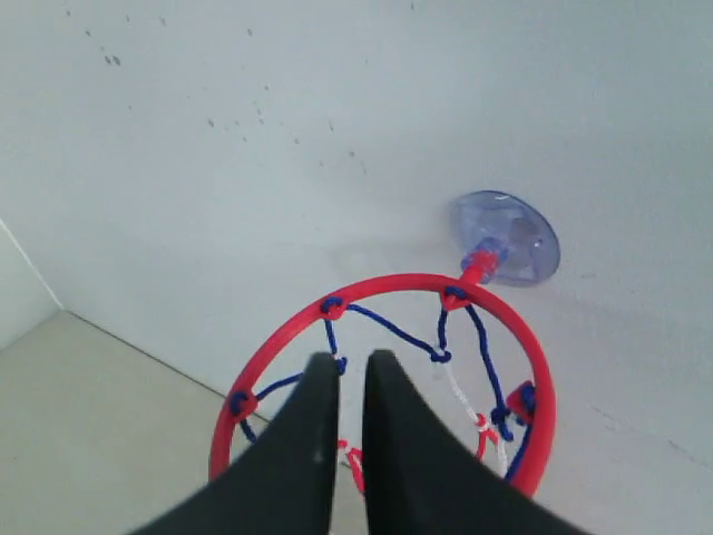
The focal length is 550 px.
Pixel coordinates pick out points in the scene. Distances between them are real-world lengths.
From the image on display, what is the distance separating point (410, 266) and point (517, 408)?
94 mm

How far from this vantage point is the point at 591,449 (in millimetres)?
225

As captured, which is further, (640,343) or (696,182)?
(640,343)

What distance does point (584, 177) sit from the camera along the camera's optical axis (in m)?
0.16

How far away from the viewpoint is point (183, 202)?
338 mm

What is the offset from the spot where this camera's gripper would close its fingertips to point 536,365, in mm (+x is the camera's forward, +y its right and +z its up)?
(31, 50, -1)

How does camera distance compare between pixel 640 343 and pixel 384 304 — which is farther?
pixel 384 304

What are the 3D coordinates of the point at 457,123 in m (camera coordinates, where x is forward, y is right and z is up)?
(0.178, 0.033, 0.039)

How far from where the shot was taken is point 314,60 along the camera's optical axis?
202 mm

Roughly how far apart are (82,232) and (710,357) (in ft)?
1.63

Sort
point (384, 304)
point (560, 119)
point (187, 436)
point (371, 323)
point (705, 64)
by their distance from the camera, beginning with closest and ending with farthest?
point (705, 64) < point (560, 119) < point (384, 304) < point (371, 323) < point (187, 436)

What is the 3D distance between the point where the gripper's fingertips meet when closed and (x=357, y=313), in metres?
0.16

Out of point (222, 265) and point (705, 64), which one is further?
point (222, 265)

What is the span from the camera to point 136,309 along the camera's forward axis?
54.1 cm

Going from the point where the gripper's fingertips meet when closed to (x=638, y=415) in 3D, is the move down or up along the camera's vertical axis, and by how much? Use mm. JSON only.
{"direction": "down", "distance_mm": 29}

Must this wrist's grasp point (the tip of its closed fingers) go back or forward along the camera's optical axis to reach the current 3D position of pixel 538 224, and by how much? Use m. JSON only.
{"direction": "forward", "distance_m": 0.059}

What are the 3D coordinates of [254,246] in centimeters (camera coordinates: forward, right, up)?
(31.2, -5.7, -0.1)

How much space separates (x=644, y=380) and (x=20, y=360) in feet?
2.45

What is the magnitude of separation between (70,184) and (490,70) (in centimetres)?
39.9

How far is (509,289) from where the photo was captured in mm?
203

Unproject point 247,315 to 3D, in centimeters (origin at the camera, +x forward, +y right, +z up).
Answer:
(37.3, -7.3, -4.8)

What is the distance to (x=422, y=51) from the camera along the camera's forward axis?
0.561ft

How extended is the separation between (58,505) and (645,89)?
1.743 feet

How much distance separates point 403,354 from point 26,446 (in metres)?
0.47

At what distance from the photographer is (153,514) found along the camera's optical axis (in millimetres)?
434

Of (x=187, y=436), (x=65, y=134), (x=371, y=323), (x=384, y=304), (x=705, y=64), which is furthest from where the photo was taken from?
(x=187, y=436)

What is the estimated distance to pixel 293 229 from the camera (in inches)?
10.83
